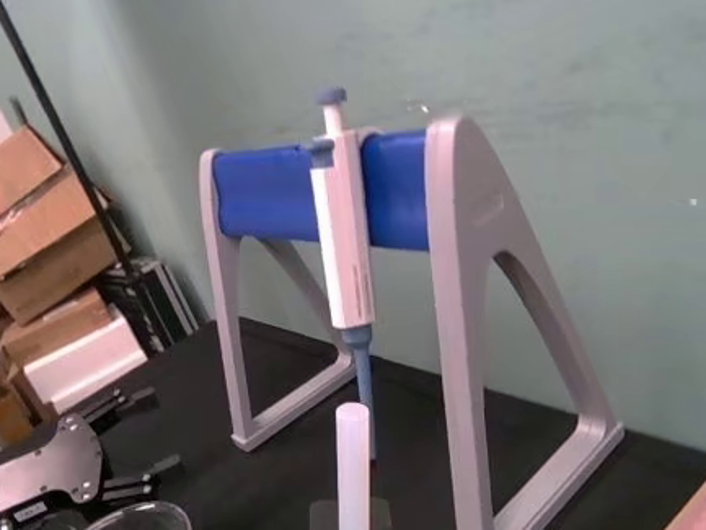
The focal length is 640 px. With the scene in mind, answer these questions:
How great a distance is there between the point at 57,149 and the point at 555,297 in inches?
79.60

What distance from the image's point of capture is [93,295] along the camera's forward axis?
1782 mm

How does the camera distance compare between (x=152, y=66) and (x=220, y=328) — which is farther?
(x=152, y=66)

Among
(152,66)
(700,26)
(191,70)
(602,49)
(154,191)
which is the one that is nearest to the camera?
(700,26)

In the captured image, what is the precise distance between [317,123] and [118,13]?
0.612m

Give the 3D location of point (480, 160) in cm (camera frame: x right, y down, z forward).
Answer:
(6.8, -5.6, 35.2)

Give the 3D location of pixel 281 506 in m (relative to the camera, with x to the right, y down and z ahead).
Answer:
(-0.059, 0.199, 0.518)

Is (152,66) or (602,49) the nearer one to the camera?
(602,49)

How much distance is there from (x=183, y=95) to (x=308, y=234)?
94.1 centimetres

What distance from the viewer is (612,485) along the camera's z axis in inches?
17.23

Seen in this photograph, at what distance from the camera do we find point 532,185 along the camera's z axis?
2.575 feet

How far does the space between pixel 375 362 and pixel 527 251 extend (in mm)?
329

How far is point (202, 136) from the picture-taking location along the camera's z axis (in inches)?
51.94

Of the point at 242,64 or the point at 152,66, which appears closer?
the point at 242,64

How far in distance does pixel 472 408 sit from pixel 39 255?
1662 millimetres

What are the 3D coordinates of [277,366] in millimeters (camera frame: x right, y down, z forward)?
(-89, 119, 748)

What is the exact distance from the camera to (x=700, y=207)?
2.146 feet

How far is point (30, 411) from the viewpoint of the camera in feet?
6.973

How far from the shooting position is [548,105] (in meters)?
0.719

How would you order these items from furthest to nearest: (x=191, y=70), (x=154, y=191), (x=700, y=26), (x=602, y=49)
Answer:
(x=154, y=191) → (x=191, y=70) → (x=602, y=49) → (x=700, y=26)

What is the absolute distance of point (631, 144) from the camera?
674 millimetres

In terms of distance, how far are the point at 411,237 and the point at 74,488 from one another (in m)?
0.291

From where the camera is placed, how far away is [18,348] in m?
1.696
